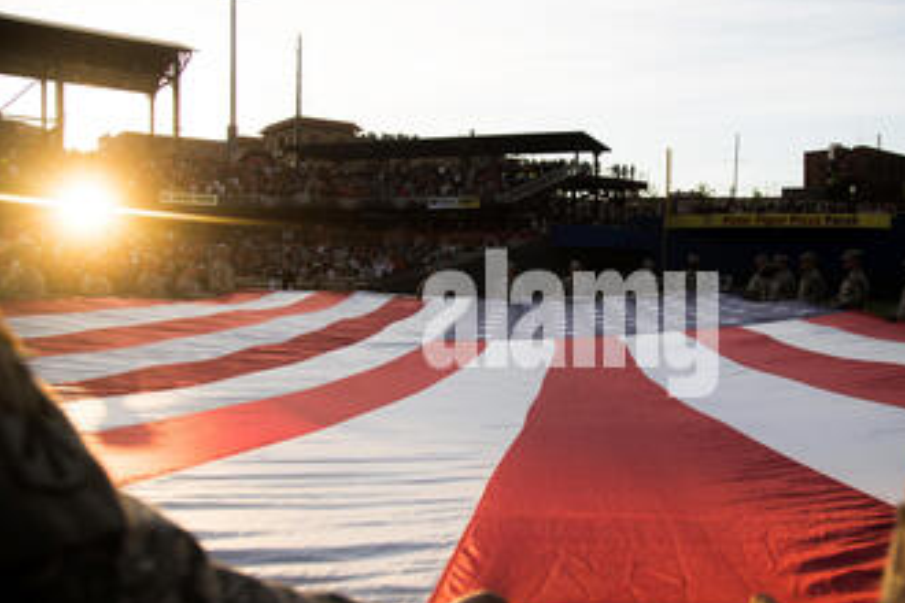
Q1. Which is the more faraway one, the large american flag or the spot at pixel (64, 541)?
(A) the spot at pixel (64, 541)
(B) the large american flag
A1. B

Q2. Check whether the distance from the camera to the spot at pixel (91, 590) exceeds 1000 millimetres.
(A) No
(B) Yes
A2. A

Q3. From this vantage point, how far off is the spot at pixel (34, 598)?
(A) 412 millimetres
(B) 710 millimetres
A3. B

